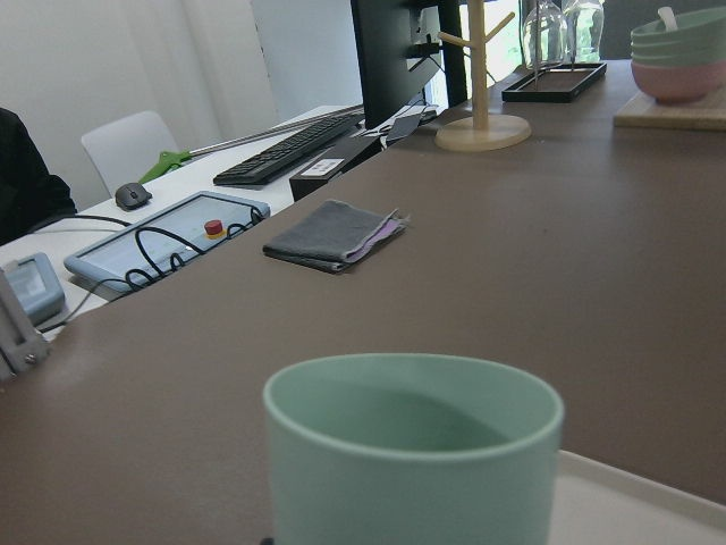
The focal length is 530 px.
Comparing the surface at (x=55, y=34) and the surface at (x=217, y=152), the smaller distance from the camera belongs to the surface at (x=217, y=152).
The surface at (x=187, y=304) has a depth from the camera of 52.8 cm.
The camera depth at the surface at (x=218, y=343) is 46.1 cm.
From the viewpoint of this photo, the surface at (x=247, y=53) is 228.4 cm away.
The picture puts the surface at (x=186, y=313) at a depth of 51.3 cm.
The distance separating the surface at (x=217, y=152) and the surface at (x=538, y=187) is roughly 96.2 cm.
